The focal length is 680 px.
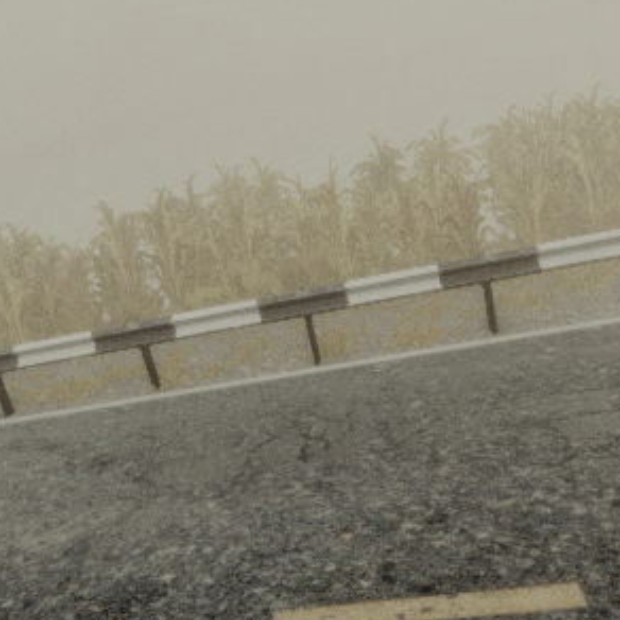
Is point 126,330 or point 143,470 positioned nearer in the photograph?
point 143,470

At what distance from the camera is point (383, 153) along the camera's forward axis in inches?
482

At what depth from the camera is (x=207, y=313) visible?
765 cm

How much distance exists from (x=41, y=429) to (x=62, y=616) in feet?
10.9

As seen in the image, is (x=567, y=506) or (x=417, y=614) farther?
(x=567, y=506)

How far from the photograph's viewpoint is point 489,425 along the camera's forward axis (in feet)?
19.4

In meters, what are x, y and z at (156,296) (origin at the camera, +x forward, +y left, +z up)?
(10.93, 2.56, 0.25)

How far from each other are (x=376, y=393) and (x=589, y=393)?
1833 millimetres

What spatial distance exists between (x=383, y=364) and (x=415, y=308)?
6.15 feet

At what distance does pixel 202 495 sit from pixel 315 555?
128cm

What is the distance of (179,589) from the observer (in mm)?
4695

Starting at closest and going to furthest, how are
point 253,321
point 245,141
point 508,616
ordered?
point 508,616 < point 253,321 < point 245,141

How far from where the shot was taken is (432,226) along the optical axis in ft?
35.2

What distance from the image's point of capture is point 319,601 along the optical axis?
173 inches

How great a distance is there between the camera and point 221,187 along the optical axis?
531 inches

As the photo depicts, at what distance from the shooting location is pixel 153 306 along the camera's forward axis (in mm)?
10913

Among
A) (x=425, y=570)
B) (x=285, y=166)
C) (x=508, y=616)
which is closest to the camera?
(x=508, y=616)

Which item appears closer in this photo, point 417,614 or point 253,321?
point 417,614
